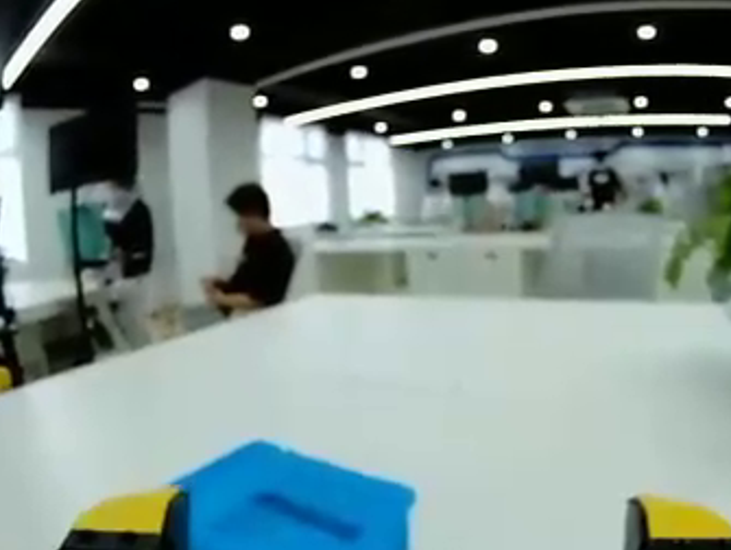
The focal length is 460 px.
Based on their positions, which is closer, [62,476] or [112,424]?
[62,476]

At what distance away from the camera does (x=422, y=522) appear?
33.3 centimetres

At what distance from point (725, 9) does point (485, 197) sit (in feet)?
10.740

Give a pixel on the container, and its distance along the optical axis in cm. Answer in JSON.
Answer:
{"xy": [291, 527], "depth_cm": 33.2}

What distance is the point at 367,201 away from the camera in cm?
523.6

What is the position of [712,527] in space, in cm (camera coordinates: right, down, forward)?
(10.2, 7.7, 9.4)

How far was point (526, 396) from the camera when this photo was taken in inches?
21.84

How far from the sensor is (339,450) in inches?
18.34

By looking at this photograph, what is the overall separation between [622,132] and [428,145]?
2301 millimetres

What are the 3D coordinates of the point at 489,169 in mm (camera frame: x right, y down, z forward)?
(1395, -1201, 5011)

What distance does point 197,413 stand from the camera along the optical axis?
581 mm

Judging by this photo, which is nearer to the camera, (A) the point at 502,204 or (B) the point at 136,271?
(B) the point at 136,271

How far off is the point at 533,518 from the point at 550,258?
1400 mm

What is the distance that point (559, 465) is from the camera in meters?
0.384

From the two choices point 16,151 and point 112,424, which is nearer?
point 112,424

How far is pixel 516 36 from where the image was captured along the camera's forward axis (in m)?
3.625

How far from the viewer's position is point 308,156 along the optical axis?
525.9cm

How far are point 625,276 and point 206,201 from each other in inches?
131.12
